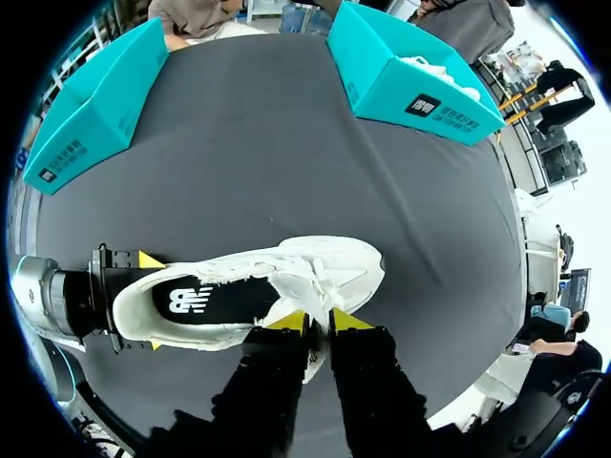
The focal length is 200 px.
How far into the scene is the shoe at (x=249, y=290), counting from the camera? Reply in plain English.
From the lens, the shoe at (x=249, y=290) is about 17.2 centimetres away.
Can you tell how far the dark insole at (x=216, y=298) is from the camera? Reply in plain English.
The dark insole at (x=216, y=298) is at a depth of 17.2 centimetres.
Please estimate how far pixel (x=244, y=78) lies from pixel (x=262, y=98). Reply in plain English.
Straight-line distance, pixel (x=244, y=78) to pixel (x=262, y=98): 7.1 centimetres.
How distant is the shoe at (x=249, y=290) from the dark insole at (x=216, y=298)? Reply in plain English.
The distance from the dark insole at (x=216, y=298) to the shoe at (x=249, y=290) is 3.9 centimetres.
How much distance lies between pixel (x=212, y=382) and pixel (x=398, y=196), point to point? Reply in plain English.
The distance separating pixel (x=212, y=382) and pixel (x=398, y=196) is roughly 39.9 centimetres.
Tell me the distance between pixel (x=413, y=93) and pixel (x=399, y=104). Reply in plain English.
Pixel (x=413, y=93) and pixel (x=399, y=104) sit about 3.6 centimetres from each other.
